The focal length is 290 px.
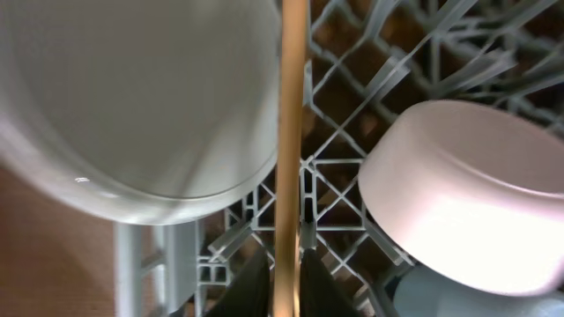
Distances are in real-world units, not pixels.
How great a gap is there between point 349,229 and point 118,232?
16.8 centimetres

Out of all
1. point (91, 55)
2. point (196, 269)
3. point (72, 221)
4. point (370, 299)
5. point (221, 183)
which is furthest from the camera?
point (72, 221)

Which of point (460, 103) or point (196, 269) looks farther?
point (196, 269)

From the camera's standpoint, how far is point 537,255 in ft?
0.406

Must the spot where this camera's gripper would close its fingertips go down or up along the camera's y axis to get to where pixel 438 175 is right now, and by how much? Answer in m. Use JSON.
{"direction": "up", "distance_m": 0.026}

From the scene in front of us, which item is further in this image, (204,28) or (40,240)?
(40,240)

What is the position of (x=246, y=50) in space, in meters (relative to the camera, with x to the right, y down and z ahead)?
(-0.022, -0.070, 0.186)

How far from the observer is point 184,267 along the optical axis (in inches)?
8.90

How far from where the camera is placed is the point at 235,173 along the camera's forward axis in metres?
0.171

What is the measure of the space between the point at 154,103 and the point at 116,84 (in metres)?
0.019

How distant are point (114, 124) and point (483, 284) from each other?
0.185 m

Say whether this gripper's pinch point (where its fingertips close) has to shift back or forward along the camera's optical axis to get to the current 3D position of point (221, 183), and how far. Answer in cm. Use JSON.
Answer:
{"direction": "forward", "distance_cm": 6.8}

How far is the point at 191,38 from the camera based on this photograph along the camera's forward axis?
161 millimetres

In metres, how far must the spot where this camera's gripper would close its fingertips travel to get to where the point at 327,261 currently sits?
0.161

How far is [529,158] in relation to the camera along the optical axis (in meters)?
0.138

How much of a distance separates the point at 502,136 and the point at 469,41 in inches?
4.62

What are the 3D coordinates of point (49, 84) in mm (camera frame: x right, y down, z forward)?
(-92, -29, 113)

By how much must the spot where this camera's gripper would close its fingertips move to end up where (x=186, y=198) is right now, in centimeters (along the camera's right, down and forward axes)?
(-4.8, -1.4, 5.3)

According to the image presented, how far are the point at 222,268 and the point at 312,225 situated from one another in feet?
0.292

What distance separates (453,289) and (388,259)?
0.231 ft

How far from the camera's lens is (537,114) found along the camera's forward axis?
0.734ft

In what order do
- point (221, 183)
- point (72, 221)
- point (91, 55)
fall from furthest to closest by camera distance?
1. point (72, 221)
2. point (221, 183)
3. point (91, 55)

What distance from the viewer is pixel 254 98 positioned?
0.613 ft

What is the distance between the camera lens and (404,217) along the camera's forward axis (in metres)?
0.145

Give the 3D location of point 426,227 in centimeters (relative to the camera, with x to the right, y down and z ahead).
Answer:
(7.1, 3.4, 13.7)

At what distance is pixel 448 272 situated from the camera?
0.443 feet

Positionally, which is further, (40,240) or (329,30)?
(40,240)
